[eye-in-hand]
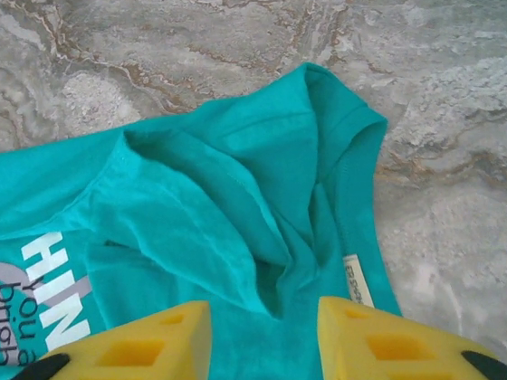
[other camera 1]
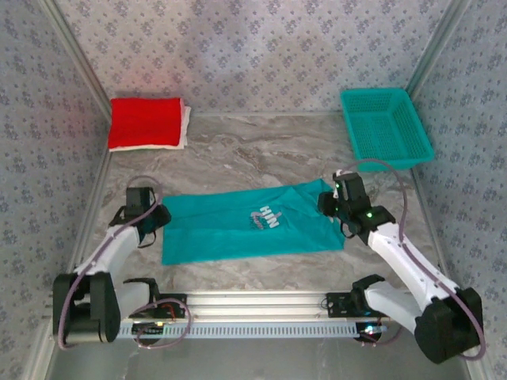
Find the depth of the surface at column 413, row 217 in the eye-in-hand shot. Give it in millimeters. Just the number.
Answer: 206
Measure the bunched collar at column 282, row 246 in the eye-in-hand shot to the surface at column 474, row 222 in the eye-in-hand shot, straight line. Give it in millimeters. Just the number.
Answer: 110
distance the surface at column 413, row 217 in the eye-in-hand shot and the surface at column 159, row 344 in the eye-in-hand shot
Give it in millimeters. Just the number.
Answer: 177
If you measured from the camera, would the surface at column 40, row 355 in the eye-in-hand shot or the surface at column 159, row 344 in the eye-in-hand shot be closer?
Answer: surface at column 159, row 344 in the eye-in-hand shot
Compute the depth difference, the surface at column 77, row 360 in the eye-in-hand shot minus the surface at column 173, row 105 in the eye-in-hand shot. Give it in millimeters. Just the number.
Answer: -197
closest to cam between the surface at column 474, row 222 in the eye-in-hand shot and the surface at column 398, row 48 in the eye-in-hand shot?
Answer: surface at column 474, row 222 in the eye-in-hand shot
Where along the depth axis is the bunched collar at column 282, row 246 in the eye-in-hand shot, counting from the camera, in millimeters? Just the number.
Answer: 204
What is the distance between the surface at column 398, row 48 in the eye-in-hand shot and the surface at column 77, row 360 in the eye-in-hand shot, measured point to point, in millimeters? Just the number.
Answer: 247
